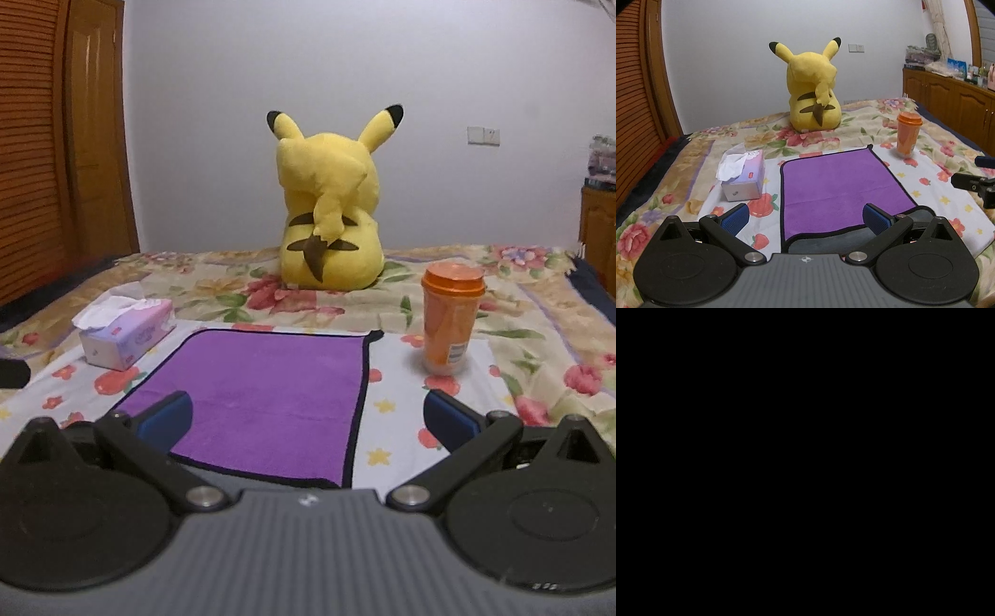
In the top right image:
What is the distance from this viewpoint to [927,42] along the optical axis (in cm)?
138.6

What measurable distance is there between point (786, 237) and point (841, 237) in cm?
10.2

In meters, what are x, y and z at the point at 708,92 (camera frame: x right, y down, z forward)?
(-1.016, -0.740, 1.486)

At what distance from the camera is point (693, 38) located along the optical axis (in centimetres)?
113.0

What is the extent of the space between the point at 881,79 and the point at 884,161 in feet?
5.33

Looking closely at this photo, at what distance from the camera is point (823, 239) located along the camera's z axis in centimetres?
28.8

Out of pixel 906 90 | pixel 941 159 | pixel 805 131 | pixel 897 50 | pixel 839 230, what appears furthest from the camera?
pixel 906 90

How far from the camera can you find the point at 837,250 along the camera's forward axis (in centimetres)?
26.6

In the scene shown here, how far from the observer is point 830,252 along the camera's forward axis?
0.865 ft

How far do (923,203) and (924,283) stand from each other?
389 mm

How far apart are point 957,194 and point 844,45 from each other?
5.592ft

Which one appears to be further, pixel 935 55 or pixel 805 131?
pixel 935 55

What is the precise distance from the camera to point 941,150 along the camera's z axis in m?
0.56

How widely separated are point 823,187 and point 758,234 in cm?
19.5

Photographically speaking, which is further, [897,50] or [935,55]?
[897,50]

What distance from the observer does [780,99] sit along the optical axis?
1670 mm

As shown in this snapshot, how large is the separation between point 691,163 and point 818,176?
1.662 feet

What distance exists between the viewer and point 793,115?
2.558ft

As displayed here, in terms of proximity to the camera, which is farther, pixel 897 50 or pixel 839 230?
pixel 897 50

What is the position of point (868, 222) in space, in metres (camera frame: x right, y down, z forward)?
(0.047, 0.045, 0.124)

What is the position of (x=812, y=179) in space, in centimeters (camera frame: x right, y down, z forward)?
(1.3, 4.1, 46.2)

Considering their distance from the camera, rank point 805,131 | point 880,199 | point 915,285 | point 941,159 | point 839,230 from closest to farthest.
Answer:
point 915,285, point 839,230, point 880,199, point 941,159, point 805,131

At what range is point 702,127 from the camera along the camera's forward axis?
5.471ft
